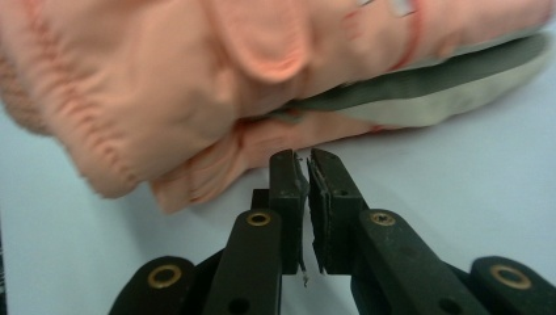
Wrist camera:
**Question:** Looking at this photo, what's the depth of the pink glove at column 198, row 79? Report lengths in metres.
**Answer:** It's roughly 0.091 m from the lens.

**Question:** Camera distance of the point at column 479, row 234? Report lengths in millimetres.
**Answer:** Its depth is about 124 mm.

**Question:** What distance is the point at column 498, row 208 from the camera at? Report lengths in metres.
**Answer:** Around 0.128 m.

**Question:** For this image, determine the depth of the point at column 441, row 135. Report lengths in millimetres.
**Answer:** Estimated at 143 mm.

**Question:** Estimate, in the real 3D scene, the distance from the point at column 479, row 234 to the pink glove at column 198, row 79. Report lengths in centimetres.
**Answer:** ~13.2 cm

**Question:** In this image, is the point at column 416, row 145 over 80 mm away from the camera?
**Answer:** yes

